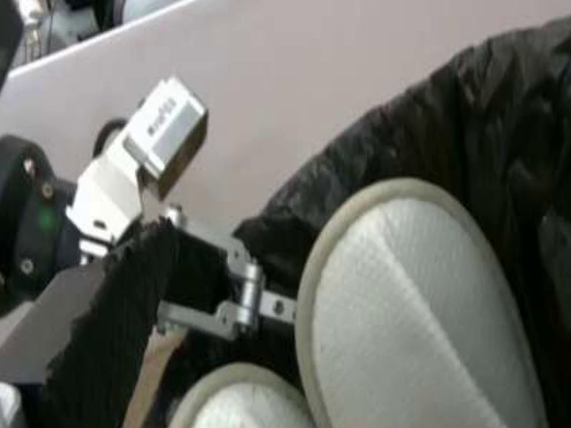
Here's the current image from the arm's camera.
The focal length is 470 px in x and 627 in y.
Input: Which is further into the scene, the spot at (439, 276) or the spot at (201, 195)?
A: the spot at (201, 195) B: the spot at (439, 276)
Output: A
Input: What's the spatial distance between the spot at (350, 226) and the spot at (413, 394)?
A: 6.6cm B: 4.1cm
Output: A
Input: distance the spot at (70, 237) and the spot at (279, 279)
A: 1.7cm B: 5.8cm C: 3.1cm D: 10.7cm
Output: D
Input: distance the spot at (404, 378) and the spot at (201, 195)
A: 64.8cm B: 40.6cm
Output: A
